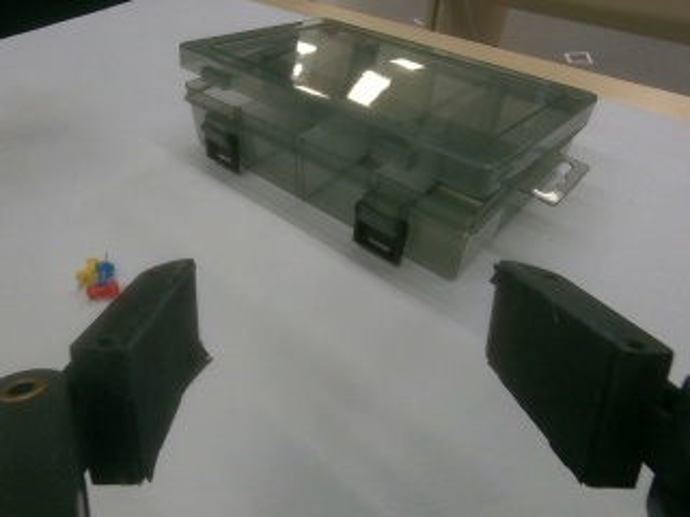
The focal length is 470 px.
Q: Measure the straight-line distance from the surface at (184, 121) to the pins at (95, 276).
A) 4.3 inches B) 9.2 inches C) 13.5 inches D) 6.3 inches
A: D
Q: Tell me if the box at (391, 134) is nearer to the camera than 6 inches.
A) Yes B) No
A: B
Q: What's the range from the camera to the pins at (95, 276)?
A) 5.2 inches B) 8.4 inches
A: B
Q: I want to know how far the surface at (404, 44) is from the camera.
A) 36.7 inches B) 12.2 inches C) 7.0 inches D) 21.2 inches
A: B
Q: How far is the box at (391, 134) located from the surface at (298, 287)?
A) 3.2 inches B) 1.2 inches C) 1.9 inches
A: A
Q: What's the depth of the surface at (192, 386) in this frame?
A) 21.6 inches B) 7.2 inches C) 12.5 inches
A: B
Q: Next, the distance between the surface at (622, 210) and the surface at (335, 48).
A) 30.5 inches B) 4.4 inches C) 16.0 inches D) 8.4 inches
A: D
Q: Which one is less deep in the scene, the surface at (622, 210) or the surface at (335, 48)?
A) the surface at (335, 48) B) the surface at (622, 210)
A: B
